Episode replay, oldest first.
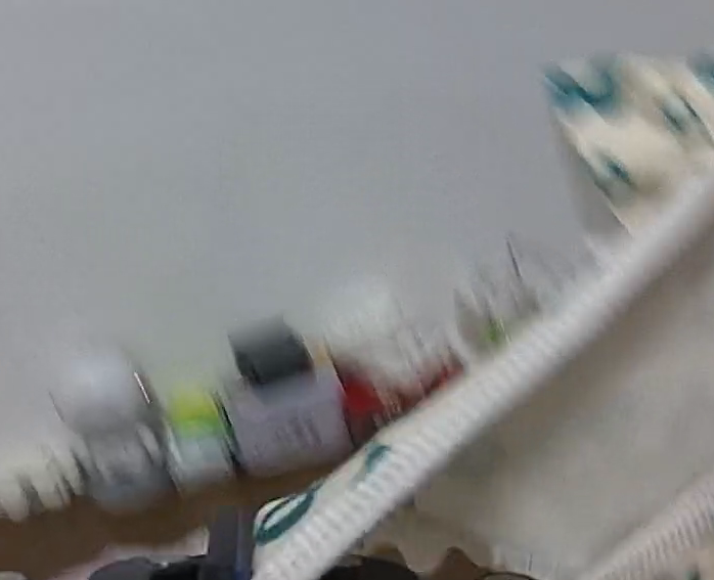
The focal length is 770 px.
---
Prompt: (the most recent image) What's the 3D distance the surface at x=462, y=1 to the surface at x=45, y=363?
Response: 513 mm.

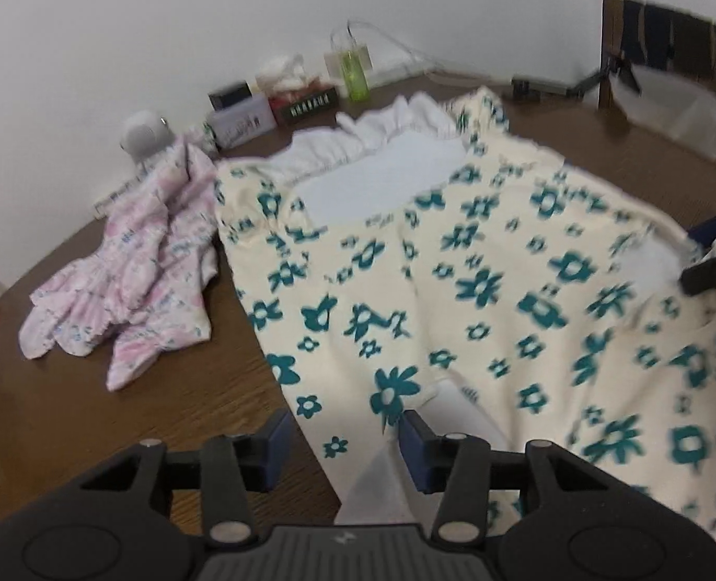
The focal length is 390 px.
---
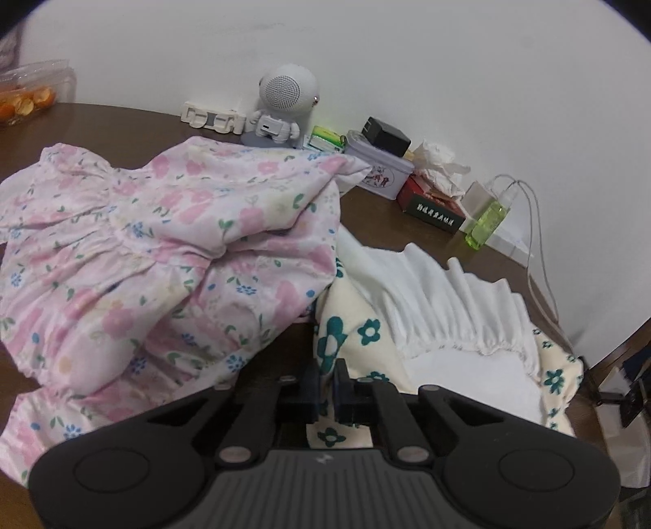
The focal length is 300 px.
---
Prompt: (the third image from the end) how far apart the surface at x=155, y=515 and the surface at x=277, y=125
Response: 345 mm.

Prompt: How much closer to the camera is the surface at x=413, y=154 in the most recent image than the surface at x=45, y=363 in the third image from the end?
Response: 258 mm.

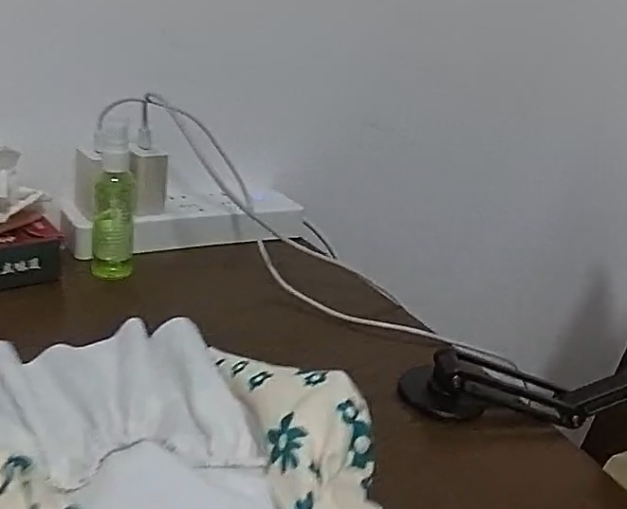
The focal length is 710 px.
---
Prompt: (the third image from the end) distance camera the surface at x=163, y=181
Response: 337 mm.

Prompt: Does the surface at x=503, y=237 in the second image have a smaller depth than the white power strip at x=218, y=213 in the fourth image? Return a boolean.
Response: True

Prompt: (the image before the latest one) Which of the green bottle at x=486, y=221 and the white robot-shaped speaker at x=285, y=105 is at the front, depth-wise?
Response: The white robot-shaped speaker.

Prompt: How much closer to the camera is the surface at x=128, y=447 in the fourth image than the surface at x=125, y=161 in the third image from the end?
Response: 262 mm.

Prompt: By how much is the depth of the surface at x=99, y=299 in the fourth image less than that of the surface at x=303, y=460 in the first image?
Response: 111 mm.

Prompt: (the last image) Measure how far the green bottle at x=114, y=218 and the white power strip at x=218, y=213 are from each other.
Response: 119 mm.

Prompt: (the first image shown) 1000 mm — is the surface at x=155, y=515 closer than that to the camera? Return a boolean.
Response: True

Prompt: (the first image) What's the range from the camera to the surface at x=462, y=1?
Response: 654 mm.

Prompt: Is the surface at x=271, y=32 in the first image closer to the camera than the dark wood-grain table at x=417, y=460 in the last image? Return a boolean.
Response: False

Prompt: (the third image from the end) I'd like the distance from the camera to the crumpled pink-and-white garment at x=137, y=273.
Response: 307 mm.

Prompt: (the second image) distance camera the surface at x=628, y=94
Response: 578 mm.

